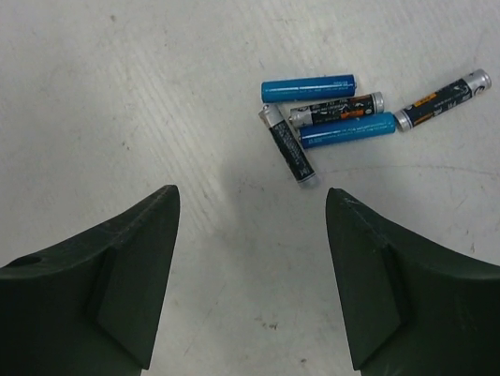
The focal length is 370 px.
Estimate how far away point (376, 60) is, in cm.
17.2
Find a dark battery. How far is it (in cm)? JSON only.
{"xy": [469, 86], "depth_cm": 15.9}
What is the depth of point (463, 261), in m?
0.077
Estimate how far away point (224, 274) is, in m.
0.192
